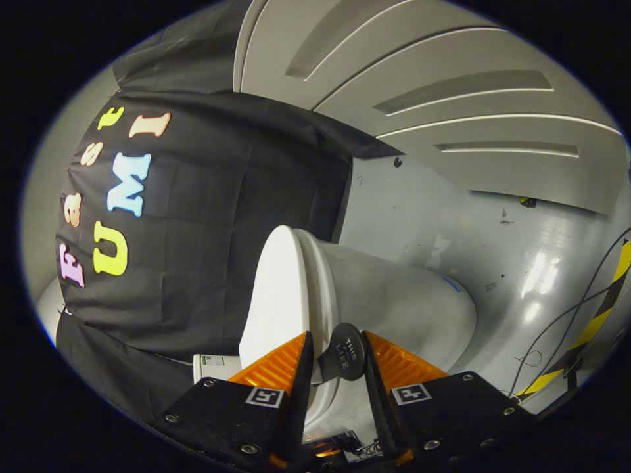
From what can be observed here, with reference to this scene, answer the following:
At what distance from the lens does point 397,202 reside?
2.602 ft

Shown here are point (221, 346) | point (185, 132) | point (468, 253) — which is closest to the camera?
point (468, 253)

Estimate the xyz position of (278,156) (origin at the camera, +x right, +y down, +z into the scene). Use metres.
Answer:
(-0.211, -0.502, 1.093)

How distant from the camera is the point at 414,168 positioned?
0.73 meters

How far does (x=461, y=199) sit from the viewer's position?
532mm

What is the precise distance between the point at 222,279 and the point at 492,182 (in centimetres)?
118.2

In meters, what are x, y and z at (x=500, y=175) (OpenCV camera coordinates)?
(0.308, -0.127, 0.251)

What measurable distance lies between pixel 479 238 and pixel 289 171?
0.98 metres

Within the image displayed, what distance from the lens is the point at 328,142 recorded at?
1114 millimetres

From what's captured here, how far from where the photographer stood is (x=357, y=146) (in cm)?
100.1

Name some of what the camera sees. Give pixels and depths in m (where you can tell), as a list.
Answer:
- floor (469, 223): 0.501 m
- black cloth wall (227, 217): 1.036 m
- yellow-and-black hazard tape strip (595, 321)
- toilet (371, 295)
- grey panelled door (436, 85)

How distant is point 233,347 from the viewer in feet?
3.49

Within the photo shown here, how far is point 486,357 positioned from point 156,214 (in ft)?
4.84

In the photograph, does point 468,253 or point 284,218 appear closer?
point 468,253

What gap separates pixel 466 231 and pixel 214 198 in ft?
3.57

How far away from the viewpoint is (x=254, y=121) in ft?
3.23

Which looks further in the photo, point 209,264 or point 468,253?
point 209,264

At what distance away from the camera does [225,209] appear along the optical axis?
1.03 m
